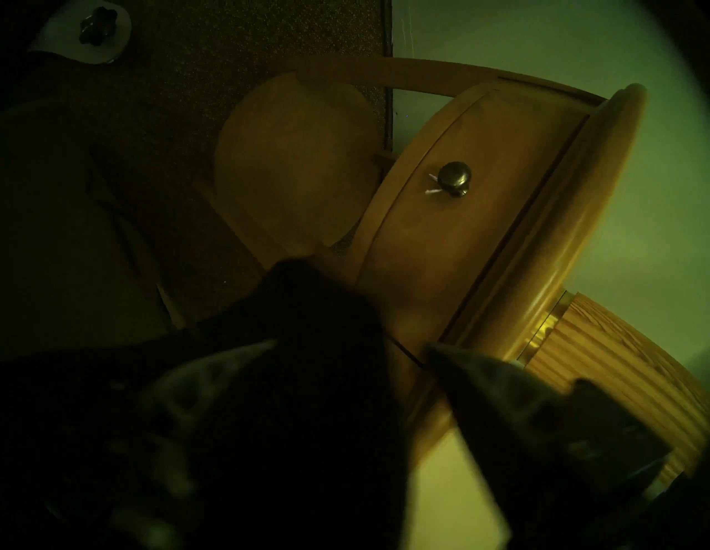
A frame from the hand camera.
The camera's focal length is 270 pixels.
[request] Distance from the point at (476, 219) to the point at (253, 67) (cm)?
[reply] Approximately 59.2 cm.
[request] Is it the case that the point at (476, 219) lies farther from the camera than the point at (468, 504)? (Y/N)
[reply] N.
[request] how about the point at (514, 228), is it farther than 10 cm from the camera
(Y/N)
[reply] Y.
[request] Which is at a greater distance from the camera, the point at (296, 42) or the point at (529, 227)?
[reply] That would be the point at (296, 42).
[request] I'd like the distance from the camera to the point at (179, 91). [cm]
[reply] About 43.5 cm.
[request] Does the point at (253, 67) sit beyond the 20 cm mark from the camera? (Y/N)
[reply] Y.
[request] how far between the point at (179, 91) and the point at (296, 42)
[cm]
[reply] The distance is about 27.1 cm.
